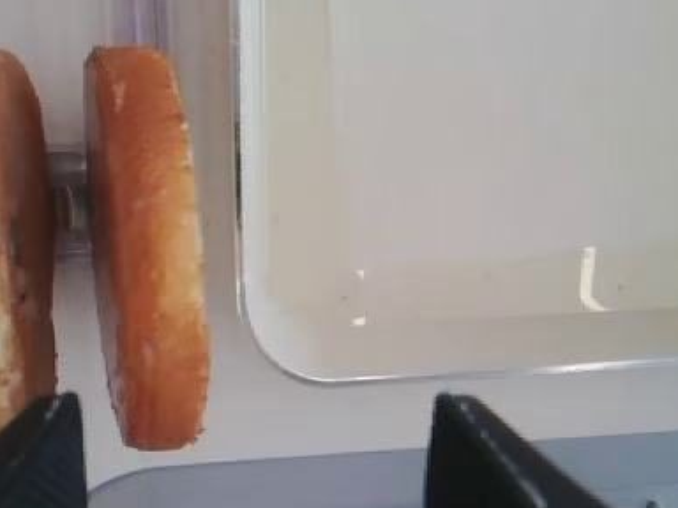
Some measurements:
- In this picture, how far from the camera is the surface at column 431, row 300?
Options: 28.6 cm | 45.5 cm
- 28.6 cm
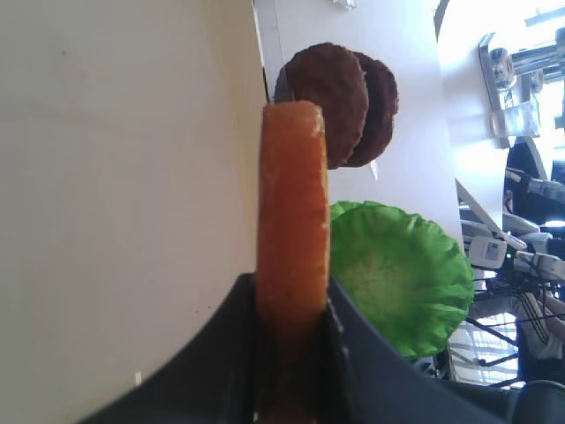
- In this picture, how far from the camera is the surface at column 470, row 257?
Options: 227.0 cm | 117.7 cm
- 117.7 cm
